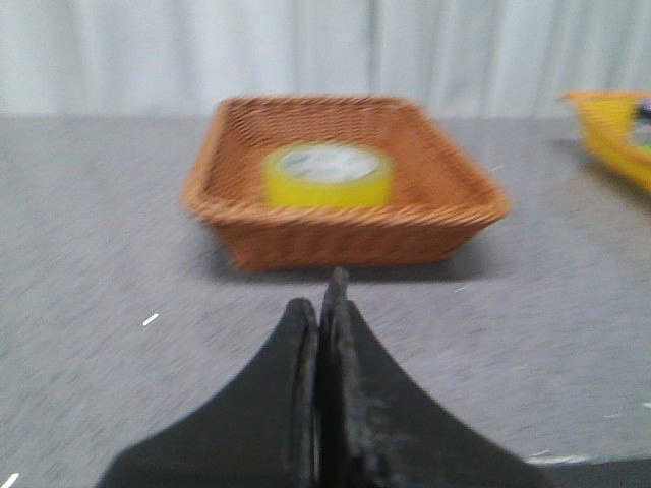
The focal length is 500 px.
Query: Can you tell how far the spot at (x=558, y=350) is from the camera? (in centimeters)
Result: 31.9
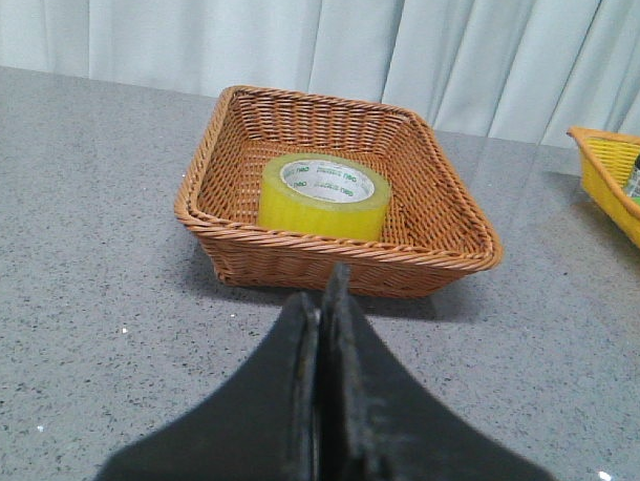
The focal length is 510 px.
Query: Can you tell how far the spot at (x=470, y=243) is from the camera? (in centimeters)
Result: 41.0
